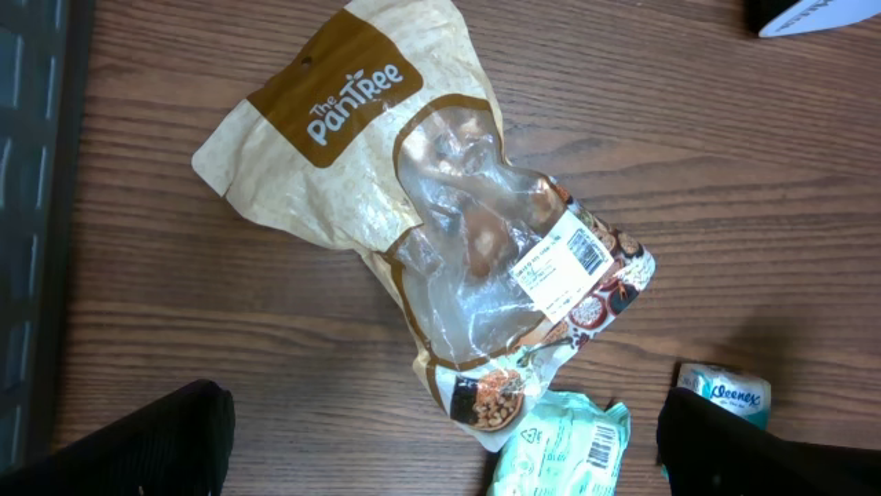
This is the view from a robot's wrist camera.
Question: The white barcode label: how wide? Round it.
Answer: About 5 cm.

